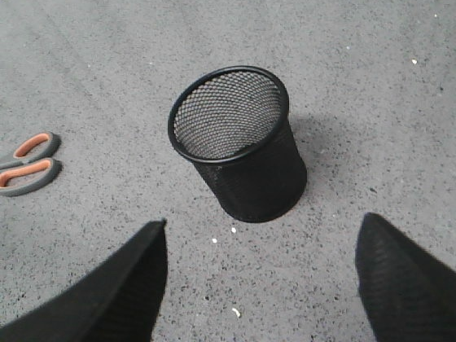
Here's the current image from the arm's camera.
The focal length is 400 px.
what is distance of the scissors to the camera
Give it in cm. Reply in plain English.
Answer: I'd estimate 44.0 cm.
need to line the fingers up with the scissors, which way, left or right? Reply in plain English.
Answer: The answer is left.
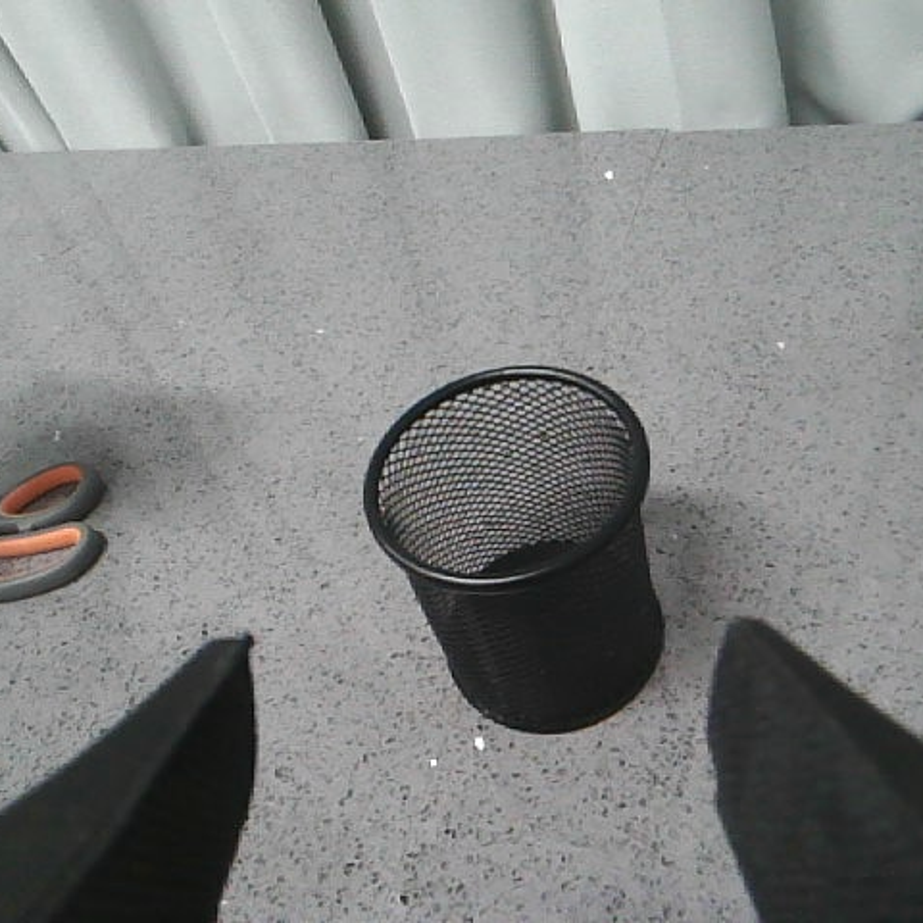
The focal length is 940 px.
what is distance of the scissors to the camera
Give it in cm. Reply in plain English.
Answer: I'd estimate 44.2 cm.
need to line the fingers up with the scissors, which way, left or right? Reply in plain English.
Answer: The answer is left.
